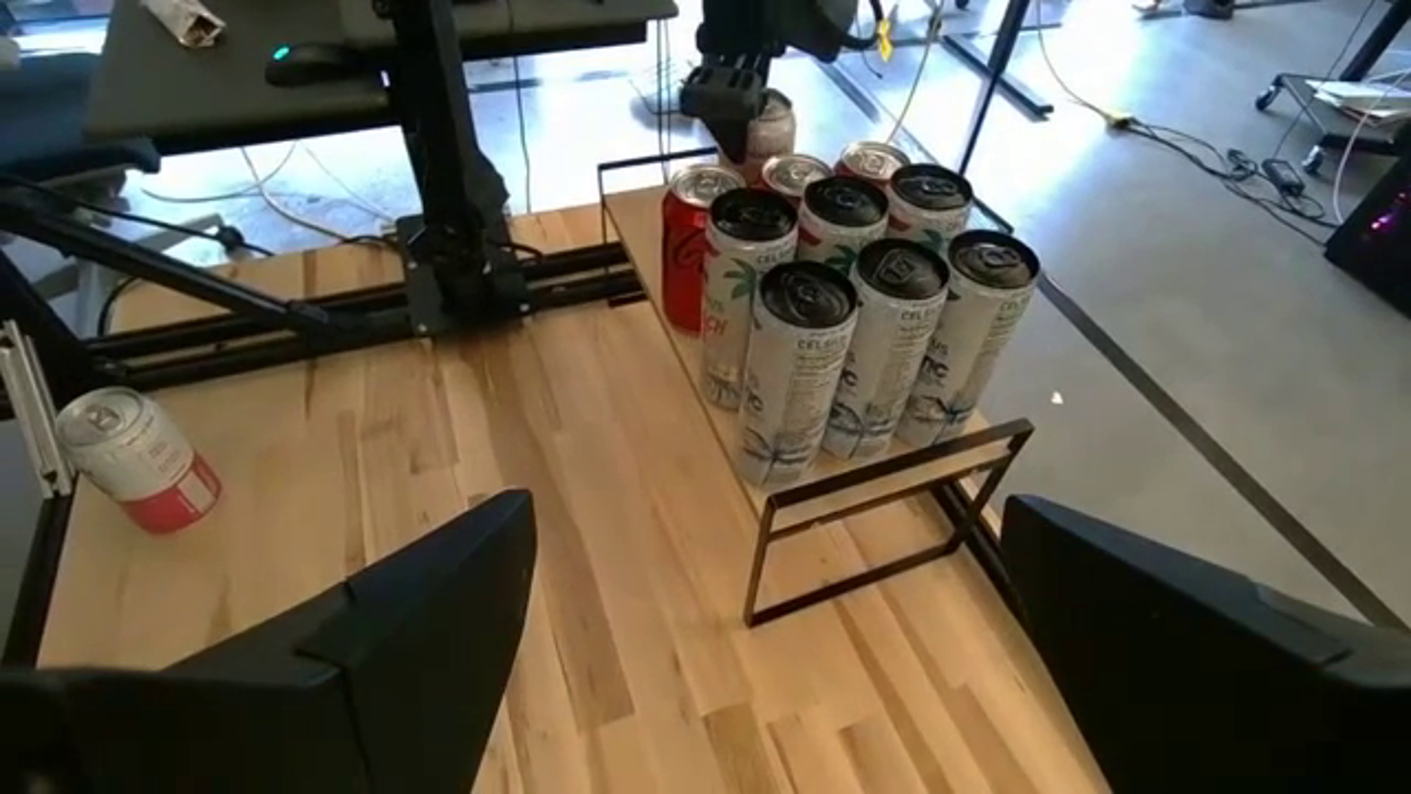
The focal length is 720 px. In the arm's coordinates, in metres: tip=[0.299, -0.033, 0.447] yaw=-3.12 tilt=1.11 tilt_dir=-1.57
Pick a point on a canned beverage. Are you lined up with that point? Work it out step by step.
Canned beverage: at (805, 307)
Spot straight below the gripper: below the picture
Offset right in the picture ≈ 0.041 m
Offset up in the picture ≈ 0.238 m
Picture right, in the arm's axes = (cos(yaw), sin(yaw)) = (cos(-3.12), sin(-3.12)) = (-1.000, -0.022)
Picture up, in the arm's axes = (-sin(yaw), cos(yaw)) = (0.022, -1.000)
Move = offset right × picture right + offset up × picture up = 0.041 × (-1.000, -0.022) + 0.238 × (0.022, -1.000) = (-0.036, -0.239) m
Target = tip + move = (0.299, -0.033) + (-0.036, -0.239) = (0.263, -0.272) m
Distance to move = √((-0.036)² + (-0.239)²) = 0.242 m
Lined up (within 0.02 m)? 0.242 ≥ 0.02, so no
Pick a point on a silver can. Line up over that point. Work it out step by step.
Silver can: at (752, 230)
Spot straight below the gripper: below the picture
Offset right in the picture ≈ 0.015 m
Offset up in the picture ≈ 0.308 m
Picture right, in the arm's axes = (cos(yaw), sin(yaw)) = (cos(-3.12), sin(-3.12)) = (-1.000, -0.022)
Picture up, in the arm's axes = (-sin(yaw), cos(yaw)) = (0.022, -1.000)
Move = offset right × picture right + offset up × picture up = 0.015 × (-1.000, -0.022) + 0.308 × (0.022, -1.000) = (-0.008, -0.308) m
Target = tip + move = (0.299, -0.033) + (-0.008, -0.308) = (0.291, -0.341) m
Distance to move = √((-0.008)² + (-0.308)²) = 0.308 m
Lined up to begin with (within 0.02 m)? 0.308 ≥ 0.02, so no
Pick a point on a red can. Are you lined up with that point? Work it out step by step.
Red can: at (702, 179)
Spot straight below the gripper: below the picture
Offset right in the picture ≈ -0.017 m
Offset up in the picture ≈ 0.411 m
Picture right, in the arm's axes = (cos(yaw), sin(yaw)) = (cos(-3.12), sin(-3.12)) = (-1.000, -0.022)
Picture up, in the arm's axes = (-sin(yaw), cos(yaw)) = (0.022, -1.000)
Move = offset right × picture right + offset up × picture up = -0.017 × (-1.000, -0.022) + 0.411 × (0.022, -1.000) = (0.026, -0.411) m
Target = tip + move = (0.299, -0.033) + (0.026, -0.411) = (0.325, -0.444) m
Distance to move = √(0.026² + (-0.411)²) = 0.412 m
Lined up (within 0.02 m)? 0.412 ≥ 0.02, so no
